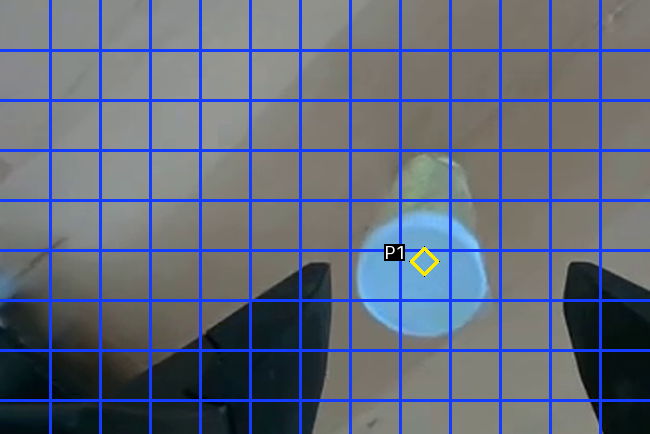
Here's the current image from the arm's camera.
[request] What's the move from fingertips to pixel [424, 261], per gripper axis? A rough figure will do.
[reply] 4 mm to the left / 2 mm up / 10 mm forward
